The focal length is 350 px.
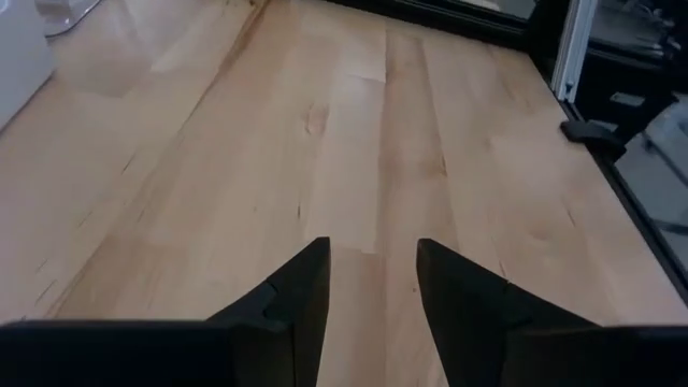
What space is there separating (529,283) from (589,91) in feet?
1.274

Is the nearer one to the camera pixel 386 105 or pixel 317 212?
pixel 317 212

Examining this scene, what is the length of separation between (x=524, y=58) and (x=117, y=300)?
480mm

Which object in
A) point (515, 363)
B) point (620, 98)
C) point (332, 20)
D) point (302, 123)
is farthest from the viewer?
point (620, 98)

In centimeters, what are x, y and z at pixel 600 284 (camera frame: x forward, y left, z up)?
(21.1, -15.5, -5.3)

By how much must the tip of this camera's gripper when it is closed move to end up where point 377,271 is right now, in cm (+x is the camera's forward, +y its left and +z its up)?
(7.4, -0.6, -2.0)

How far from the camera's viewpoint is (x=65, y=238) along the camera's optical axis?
0.526 feet

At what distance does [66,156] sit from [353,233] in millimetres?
165

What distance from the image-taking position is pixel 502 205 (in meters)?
0.240

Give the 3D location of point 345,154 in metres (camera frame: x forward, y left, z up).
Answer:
(0.241, 0.001, 0.030)

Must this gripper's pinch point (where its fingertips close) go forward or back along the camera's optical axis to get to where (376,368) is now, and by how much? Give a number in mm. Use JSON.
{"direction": "forward", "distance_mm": 42}

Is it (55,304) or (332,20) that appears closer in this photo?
(55,304)

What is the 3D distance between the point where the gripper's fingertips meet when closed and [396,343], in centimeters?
7.1

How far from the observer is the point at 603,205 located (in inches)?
10.43

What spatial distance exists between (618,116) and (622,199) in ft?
0.925

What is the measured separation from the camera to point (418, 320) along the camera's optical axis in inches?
6.69

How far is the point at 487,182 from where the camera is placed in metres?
0.254

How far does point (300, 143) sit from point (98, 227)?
0.125 m

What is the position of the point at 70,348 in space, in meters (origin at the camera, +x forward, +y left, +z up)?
(0.034, 0.027, -0.015)

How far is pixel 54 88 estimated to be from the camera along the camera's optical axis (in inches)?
8.81

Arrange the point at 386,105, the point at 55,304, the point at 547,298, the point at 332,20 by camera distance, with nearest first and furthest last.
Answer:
the point at 55,304 < the point at 547,298 < the point at 386,105 < the point at 332,20

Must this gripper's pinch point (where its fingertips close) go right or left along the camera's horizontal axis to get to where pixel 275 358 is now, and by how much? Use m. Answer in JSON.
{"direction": "left", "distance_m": 0.020}

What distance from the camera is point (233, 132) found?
23.2 centimetres

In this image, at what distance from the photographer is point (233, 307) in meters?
0.064

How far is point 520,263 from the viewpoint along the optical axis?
0.683ft

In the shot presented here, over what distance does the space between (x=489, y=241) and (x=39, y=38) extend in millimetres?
301

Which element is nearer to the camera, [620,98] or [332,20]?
[332,20]
